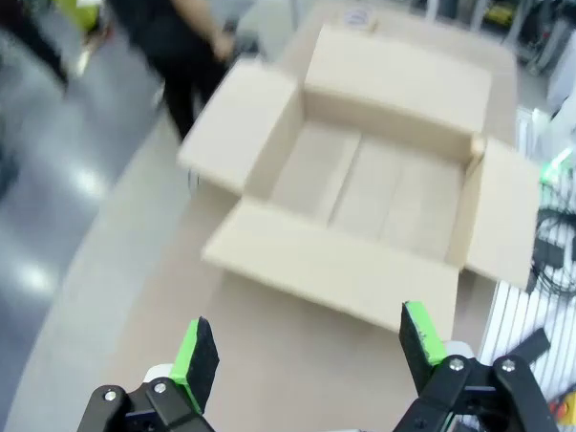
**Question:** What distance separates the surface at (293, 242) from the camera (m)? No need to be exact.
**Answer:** 0.48 m.

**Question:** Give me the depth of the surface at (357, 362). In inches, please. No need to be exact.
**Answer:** 20 in.

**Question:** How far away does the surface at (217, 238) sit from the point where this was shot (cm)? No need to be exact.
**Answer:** 47 cm.

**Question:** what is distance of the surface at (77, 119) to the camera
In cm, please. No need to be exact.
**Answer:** 213 cm.

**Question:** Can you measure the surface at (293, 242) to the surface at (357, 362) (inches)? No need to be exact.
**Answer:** 9 in.

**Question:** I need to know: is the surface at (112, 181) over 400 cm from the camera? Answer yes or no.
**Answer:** No.

